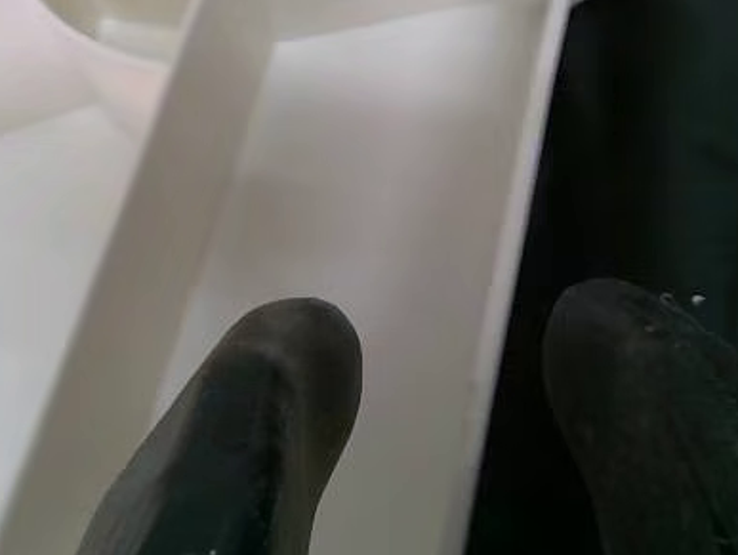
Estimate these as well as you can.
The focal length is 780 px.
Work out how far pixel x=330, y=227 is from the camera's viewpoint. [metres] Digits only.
0.167
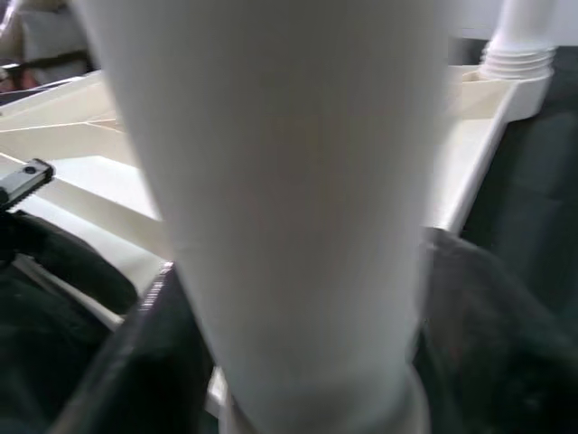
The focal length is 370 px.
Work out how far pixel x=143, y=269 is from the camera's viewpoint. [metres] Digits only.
0.210
